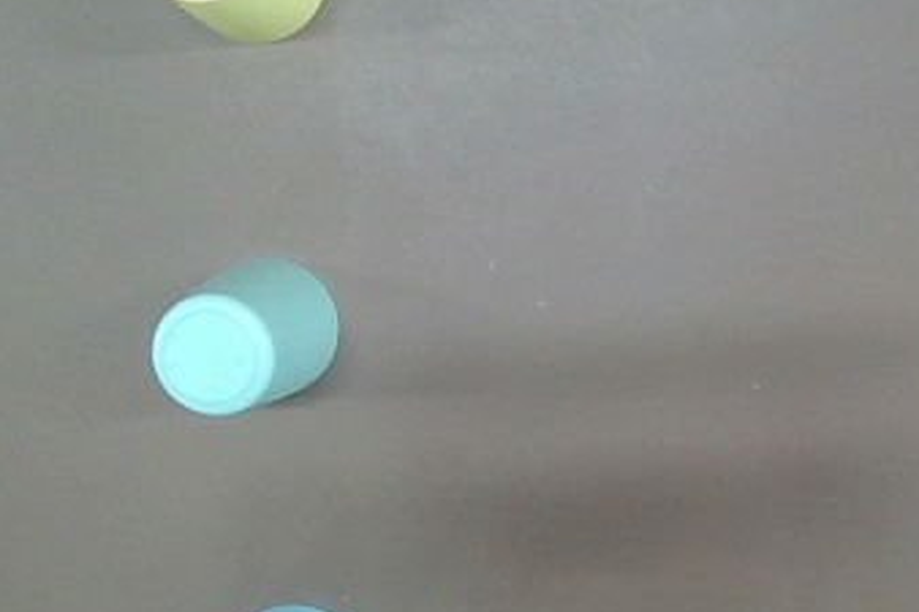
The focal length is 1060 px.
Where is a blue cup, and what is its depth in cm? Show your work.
Pixel: (251, 338)
Opposite edges: (209, 284), (283, 395)
Apparent span = sqrt((283 - 209)**2 + (395 - 284)**2) = 133 px
Actual span ~ 6.3 cm
Distance = focal length * actual span / apparent span = 1060 * 6.3 / 133 = 50.2 cm
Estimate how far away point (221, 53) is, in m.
0.536
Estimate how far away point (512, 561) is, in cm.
58.1
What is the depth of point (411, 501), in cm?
57.6
